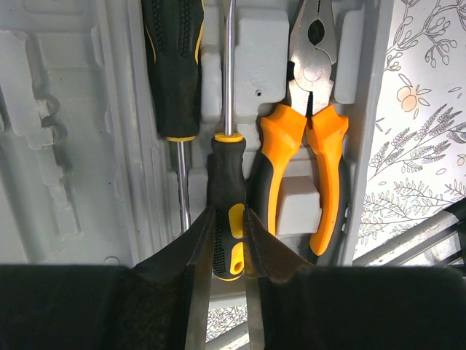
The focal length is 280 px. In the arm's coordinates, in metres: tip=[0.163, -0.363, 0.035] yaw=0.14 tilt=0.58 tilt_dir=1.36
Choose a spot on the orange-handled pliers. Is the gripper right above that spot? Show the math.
Orange-handled pliers: pixel (309, 113)
Going straight down, the gripper lands at: (227, 214)
Gap right in the picture ~ 0.044 m
Gap up in the picture ~ 0.050 m
Picture right, in the arm's axes = (cos(yaw), sin(yaw)) = (cos(0.14), sin(0.14)) = (0.990, 0.140)
Picture up, in the arm's axes = (-sin(yaw), cos(yaw)) = (-0.140, 0.990)
Move = gap right * picture right + gap up * picture up = 0.044 * (0.990, 0.140) + 0.050 * (-0.140, 0.990) = (0.037, 0.056) m
Target = tip + move = (0.163, -0.363) + (0.037, 0.056) = (0.200, -0.307) m
Length of the move = sqrt(0.037**2 + 0.056**2) = 0.067 m
Lined up (within 0.02 m)? 0.067 >= 0.02, so no
